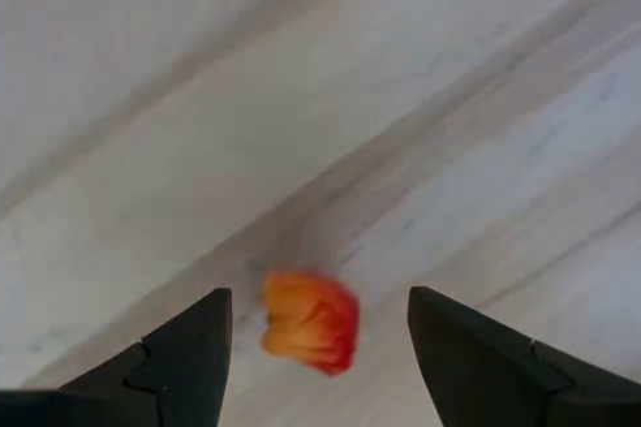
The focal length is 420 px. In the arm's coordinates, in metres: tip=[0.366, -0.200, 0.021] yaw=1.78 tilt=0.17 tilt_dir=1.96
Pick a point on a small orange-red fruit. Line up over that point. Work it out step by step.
Small orange-red fruit: at (310, 320)
Spot straight below the gripper: (310, 285)
Offset right in the image: about -0.002 m
Offset up in the image: about -0.008 m
Image right, in the arm's axes = (cos(yaw), sin(yaw)) = (cos(1.78), sin(1.78)) = (-0.208, 0.978)
Image up, in the arm's axes = (-sin(yaw), cos(yaw)) = (-0.978, -0.208)
Move = offset right * image right + offset up * image up = -0.002 * (-0.208, 0.978) + (-0.008) * (-0.978, -0.208) = (0.008, 0.000) m
Goal = tip + move = (0.366, -0.200) + (0.008, 0.000) = (0.374, -0.200) m
Length of the move = sqrt(0.008^2 + 0.000^2) = 0.008 m
Lined up before moving (within 0.02 m)? 0.008 < 0.02, so yes
